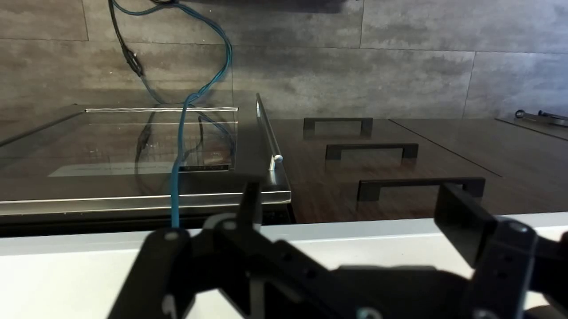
In camera coordinates, point (400,98) has a depth of 123.5 centimetres.
Of point (104,289) and point (132,37), the one with the larger depth is point (132,37).
Going straight from point (207,16) to point (132,37) covers 26.0 centimetres.
Between point (222,199) and point (207,16), the one that comes first in depth is point (222,199).
Of the pair point (392,165) and point (440,33), the one farther out is point (440,33).
